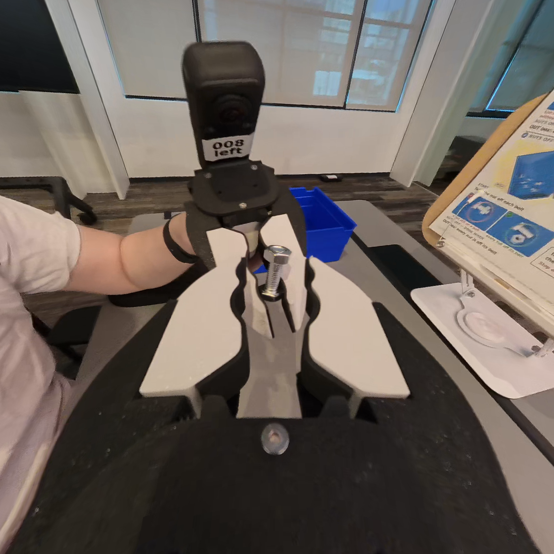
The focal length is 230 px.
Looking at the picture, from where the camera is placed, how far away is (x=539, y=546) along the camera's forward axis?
0.769ft

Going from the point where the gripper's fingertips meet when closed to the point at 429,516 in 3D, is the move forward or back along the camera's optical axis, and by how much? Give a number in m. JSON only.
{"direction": "back", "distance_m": 0.104}

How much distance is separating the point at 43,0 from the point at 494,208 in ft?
5.48

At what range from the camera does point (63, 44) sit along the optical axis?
1587mm

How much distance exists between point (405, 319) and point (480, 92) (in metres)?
4.27

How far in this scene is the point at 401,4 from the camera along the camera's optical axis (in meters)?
2.24

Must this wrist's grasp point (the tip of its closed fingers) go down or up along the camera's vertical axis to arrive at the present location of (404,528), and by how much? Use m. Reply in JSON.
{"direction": "down", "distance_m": 0.051}

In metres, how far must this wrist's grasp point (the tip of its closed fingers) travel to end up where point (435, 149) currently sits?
3.82

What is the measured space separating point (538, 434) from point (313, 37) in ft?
10.38

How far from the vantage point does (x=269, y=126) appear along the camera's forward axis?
256.2 centimetres

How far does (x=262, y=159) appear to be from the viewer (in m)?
2.77

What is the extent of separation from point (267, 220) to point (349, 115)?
3222 millimetres

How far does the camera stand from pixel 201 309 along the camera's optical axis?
0.288 feet

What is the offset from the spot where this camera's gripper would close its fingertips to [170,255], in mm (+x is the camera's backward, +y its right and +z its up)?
(-209, -160, 22)

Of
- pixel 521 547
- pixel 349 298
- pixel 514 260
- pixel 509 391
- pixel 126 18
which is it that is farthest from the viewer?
pixel 126 18

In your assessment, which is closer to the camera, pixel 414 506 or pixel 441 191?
pixel 414 506

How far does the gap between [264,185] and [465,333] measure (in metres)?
0.45

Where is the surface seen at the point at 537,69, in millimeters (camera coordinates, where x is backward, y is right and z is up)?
(-3022, 3389, 2699)

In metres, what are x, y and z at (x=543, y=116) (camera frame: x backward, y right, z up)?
(-0.308, 0.353, 0.213)

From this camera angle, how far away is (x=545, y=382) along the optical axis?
36.1 cm

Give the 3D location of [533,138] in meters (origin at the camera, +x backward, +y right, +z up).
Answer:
(-0.315, 0.347, 0.187)

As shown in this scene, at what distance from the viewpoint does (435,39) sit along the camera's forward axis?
2.42m

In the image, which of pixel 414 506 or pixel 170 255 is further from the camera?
pixel 170 255

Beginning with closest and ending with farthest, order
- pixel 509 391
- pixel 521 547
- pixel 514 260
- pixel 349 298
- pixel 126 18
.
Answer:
pixel 521 547 < pixel 349 298 < pixel 514 260 < pixel 509 391 < pixel 126 18

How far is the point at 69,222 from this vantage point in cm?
34.6

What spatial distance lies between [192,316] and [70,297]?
67.40 inches

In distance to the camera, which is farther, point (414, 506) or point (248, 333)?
point (248, 333)
